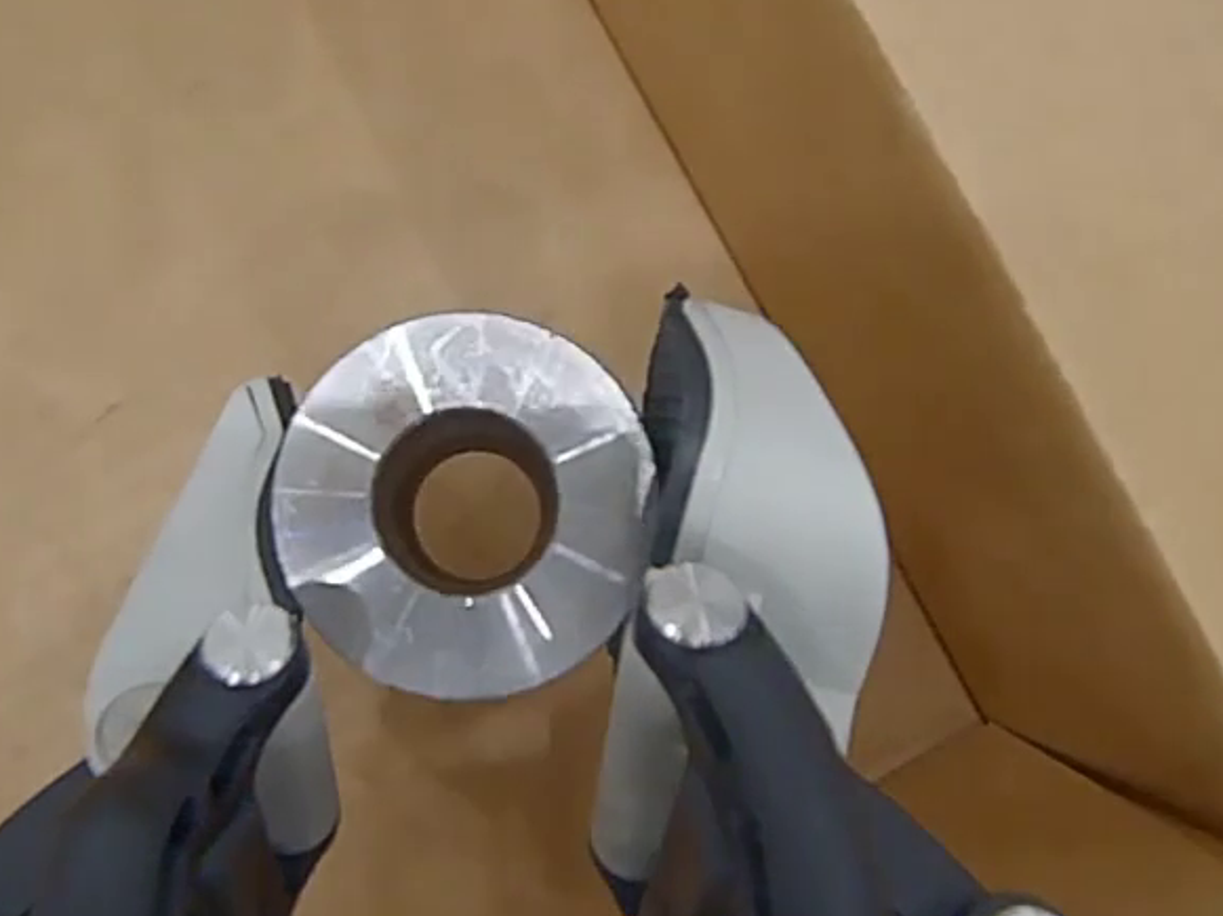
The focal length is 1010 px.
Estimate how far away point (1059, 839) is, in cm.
12.5
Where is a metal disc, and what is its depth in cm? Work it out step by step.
Location: (432, 390)
Opposite edges: (442, 698), (476, 312)
Apparent span = sqrt((476 - 442)**2 + (698 - 312)**2) = 387 px
True span ~ 4.2 cm
Depth = focal length * true span / apparent span = 1010 * 4.2 / 387 = 11.0 cm
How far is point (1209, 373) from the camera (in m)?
0.110
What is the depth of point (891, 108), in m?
0.111
